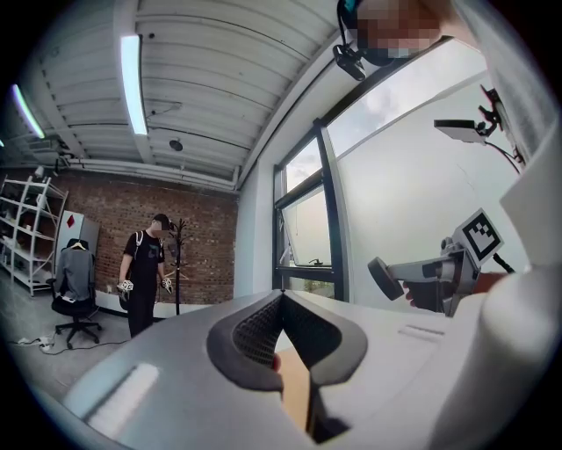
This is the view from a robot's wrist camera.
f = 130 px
How far into the scene is the spot at (236, 164), counting from the camera?
[1] 412 cm
[2] 233 cm
Answer:
2
Ranking the spot at (312, 210) and the spot at (165, 293) by distance from the camera, which comes out farther?
[1] the spot at (165, 293)
[2] the spot at (312, 210)
Answer:
1
From the camera's point of view, is the spot at (257, 103) or the spot at (390, 157) farther away?
[1] the spot at (257, 103)
[2] the spot at (390, 157)
Answer:
1
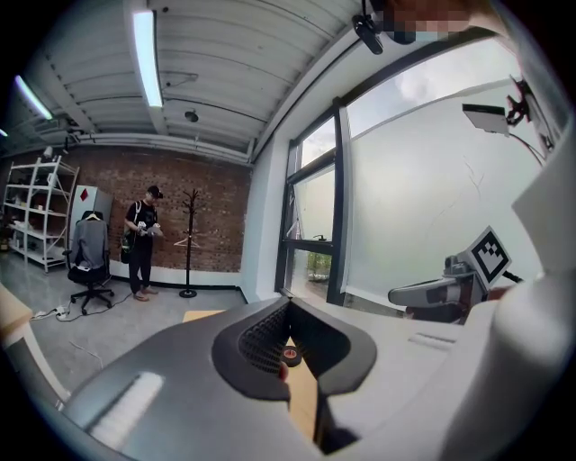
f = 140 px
How far into the scene is the spot at (288, 235), counting from the camera?
[1] 381 cm
[2] 177 cm
Answer:
2
Ranking the spot at (356, 229) and the spot at (254, 193) by distance from the camera, which comes out farther?
[1] the spot at (254, 193)
[2] the spot at (356, 229)
Answer:
1
From the camera's point of view, is the spot at (400, 239) or the spot at (292, 249) farther away?
[1] the spot at (400, 239)
[2] the spot at (292, 249)
Answer:
2
